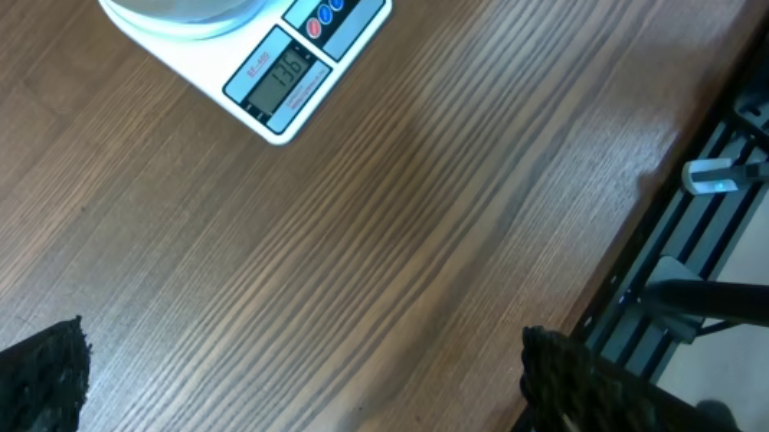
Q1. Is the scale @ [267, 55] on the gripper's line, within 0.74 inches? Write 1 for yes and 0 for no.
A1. 0

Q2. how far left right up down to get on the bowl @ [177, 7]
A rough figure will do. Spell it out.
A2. left: three inches; up: two inches

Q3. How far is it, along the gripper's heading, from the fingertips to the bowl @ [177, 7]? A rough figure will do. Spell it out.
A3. nine inches

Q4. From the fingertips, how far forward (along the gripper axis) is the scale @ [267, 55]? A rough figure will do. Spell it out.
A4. eleven inches

